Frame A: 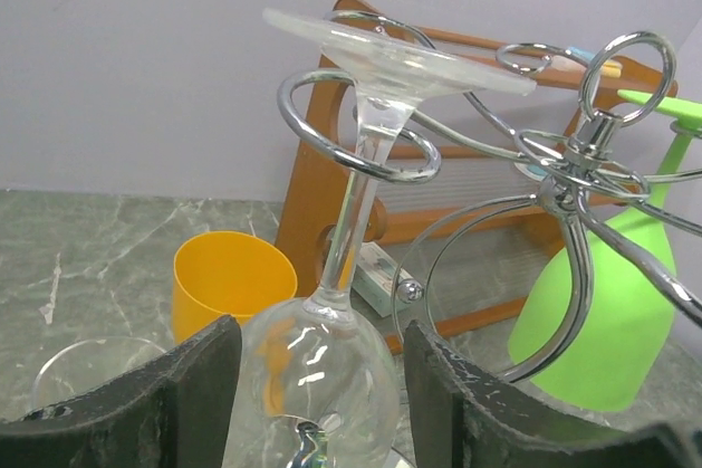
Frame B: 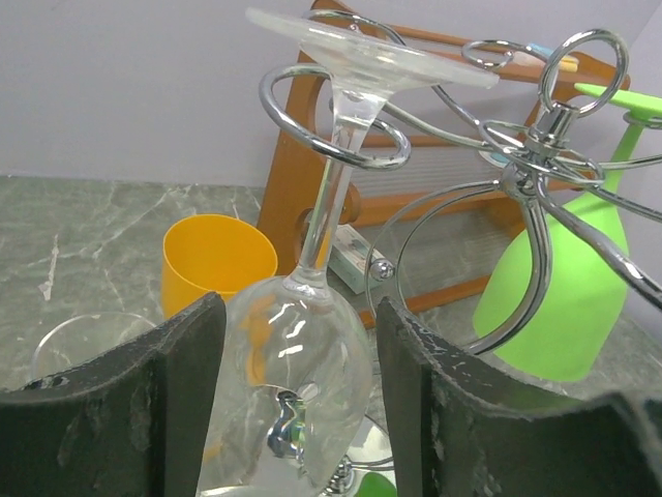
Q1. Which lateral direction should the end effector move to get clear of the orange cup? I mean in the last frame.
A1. right

